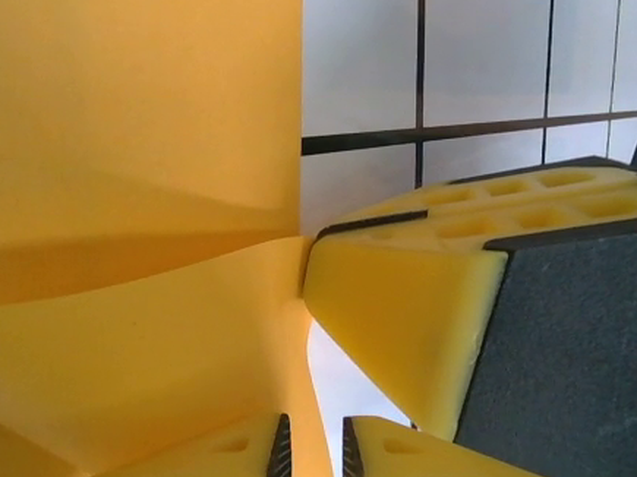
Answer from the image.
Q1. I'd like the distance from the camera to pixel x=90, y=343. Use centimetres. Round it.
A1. 8

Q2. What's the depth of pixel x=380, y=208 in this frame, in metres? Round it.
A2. 0.12

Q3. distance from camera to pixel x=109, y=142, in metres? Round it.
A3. 0.09

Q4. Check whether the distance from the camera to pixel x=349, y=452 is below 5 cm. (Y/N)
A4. N

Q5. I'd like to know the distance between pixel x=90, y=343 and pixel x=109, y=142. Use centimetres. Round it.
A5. 3

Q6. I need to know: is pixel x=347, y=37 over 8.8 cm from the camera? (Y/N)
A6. Y

